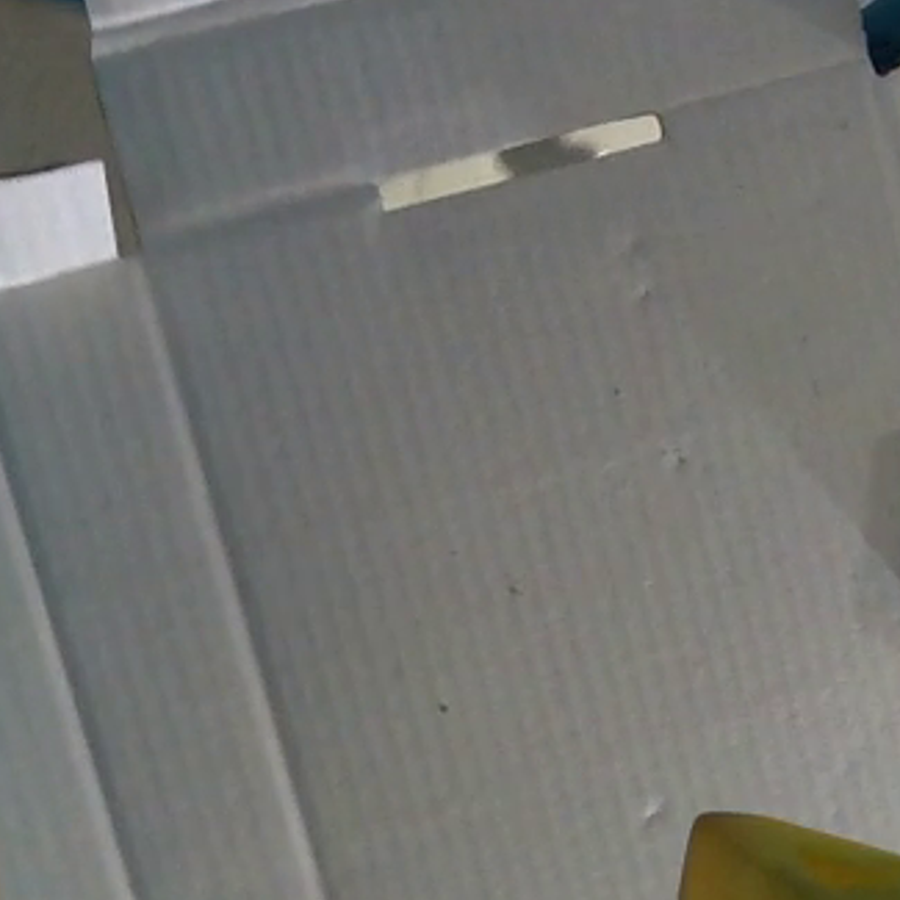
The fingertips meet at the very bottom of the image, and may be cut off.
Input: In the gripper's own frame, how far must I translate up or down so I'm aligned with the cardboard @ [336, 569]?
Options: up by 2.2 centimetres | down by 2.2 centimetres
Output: down by 2.2 centimetres
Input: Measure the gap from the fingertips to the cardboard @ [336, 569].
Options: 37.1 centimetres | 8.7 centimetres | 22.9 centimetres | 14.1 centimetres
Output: 8.7 centimetres
